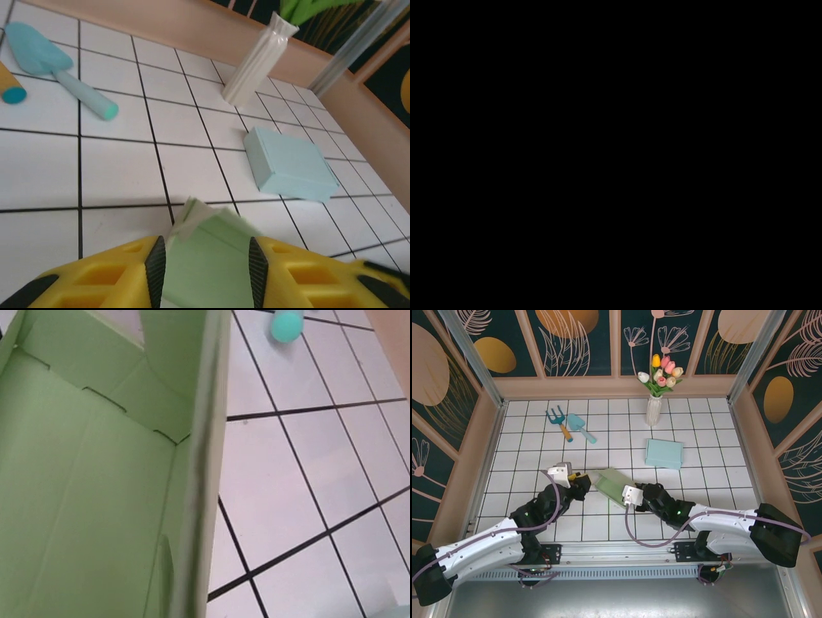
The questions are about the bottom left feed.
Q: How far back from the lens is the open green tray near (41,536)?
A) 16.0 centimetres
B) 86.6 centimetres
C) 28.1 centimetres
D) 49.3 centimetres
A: A)
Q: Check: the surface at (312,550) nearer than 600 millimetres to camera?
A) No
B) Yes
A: B)
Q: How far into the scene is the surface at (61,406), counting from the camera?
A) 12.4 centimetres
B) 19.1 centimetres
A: B)
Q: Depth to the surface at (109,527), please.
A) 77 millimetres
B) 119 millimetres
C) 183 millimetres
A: C)
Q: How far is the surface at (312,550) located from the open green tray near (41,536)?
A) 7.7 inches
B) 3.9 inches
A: A)
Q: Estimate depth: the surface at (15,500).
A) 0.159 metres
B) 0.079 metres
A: A)
